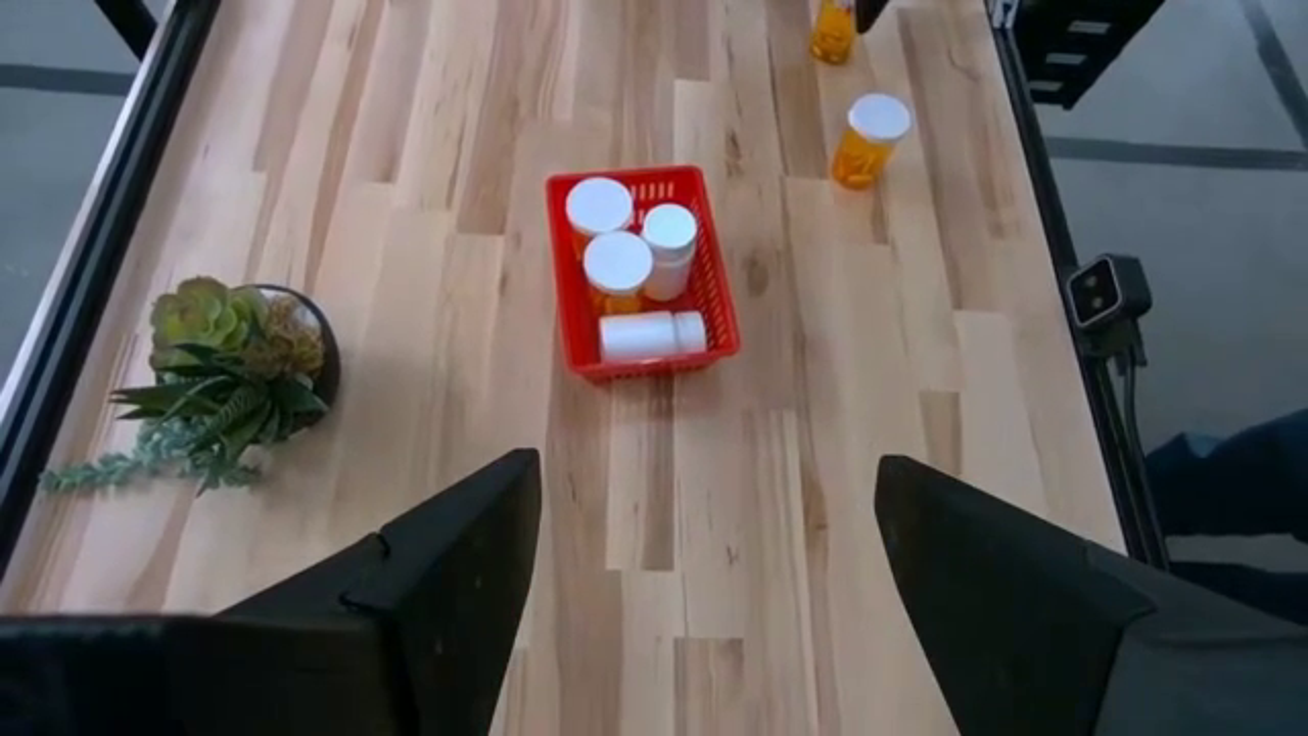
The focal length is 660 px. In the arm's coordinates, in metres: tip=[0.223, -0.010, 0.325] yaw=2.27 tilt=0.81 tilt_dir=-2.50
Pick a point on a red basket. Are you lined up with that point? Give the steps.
Red basket: pixel (665, 185)
Spot straight below the gripper: (644, 648)
Gap right in the picture ≈ 0.010 m
Gap up in the picture ≈ 0.308 m
Picture right, in the arm's axes = (cos(yaw), sin(yaw)) = (cos(2.27), sin(2.27)) = (-0.644, 0.765)
Picture up, in the arm's axes = (-sin(yaw), cos(yaw)) = (-0.765, -0.644)
Move = gap right × picture right + gap up × picture up = 0.010 × (-0.644, 0.765) + 0.308 × (-0.765, -0.644) = (-0.242, -0.191) m
Goal = tip + move = (0.223, -0.010) + (-0.242, -0.191) = (-0.019, -0.201) m
Length of the move = √((-0.242)² + (-0.191)²) = 0.308 m
Lined up (within 0.02 m)? 0.308 ≥ 0.02, so no
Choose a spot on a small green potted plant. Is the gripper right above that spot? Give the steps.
Small green potted plant: pixel (242, 356)
Spot straight below the gripper: (644, 648)
Gap right in the picture ≈ -0.222 m
Gap up in the picture ≈ 0.135 m
Picture right, in the arm's axes = (cos(yaw), sin(yaw)) = (cos(2.27), sin(2.27)) = (-0.644, 0.765)
Picture up, in the arm's axes = (-sin(yaw), cos(yaw)) = (-0.765, -0.644)
Move = gap right × picture right + gap up × picture up = -0.222 × (-0.644, 0.765) + 0.135 × (-0.765, -0.644) = (0.040, -0.257) m
Goal = tip + move = (0.223, -0.010) + (0.040, -0.257) = (0.263, -0.267) m
Length of the move = √(0.040² + (-0.257)²) = 0.260 m
Lined up (within 0.02 m)? 0.260 ≥ 0.02, so no
